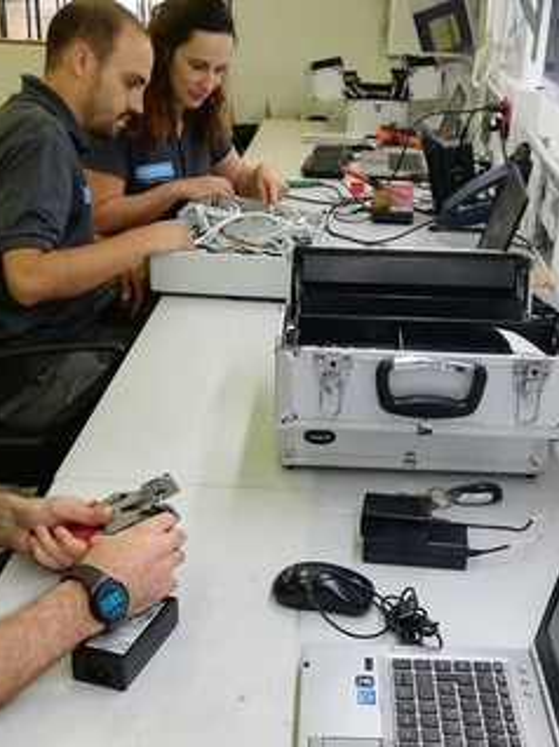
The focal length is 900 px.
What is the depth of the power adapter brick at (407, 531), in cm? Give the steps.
Endpoints: (359, 526), (468, 534)
True size ≈ 14.3 cm
Size in pixels = √((468 - 359)² + (534 - 526)²) = 109 px
Distance from the camera = focal length × true size / size in pixels = 900 × 14.3 / 109 = 118.1 cm
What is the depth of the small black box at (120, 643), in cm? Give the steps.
Endpoints: (72, 677), (178, 620)
True size ≈ 12.9 cm
Size in pixels = √((178 - 72)² + (677 - 620)²) = 120 px
Distance from the camera = focal length × true size / size in pixels = 900 × 12.9 / 120 = 96.8 cm
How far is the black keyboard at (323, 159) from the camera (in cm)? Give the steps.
Endpoints: (303, 161), (349, 161)
True size ≈ 16.3 cm
Size in pixels = 349 - 303 = 46 px
Distance from the camera = focal length × true size / size in pixels = 900 × 16.3 / 46 = 318.9 cm
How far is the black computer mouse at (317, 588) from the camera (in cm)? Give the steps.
Endpoints: (272, 582), (376, 595)
True size ≈ 12.5 cm
Size in pixels = √((376 - 272)² + (595 - 582)²) = 105 px
Distance from the camera = focal length × true size / size in pixels = 900 × 12.5 / 105 = 107.1 cm
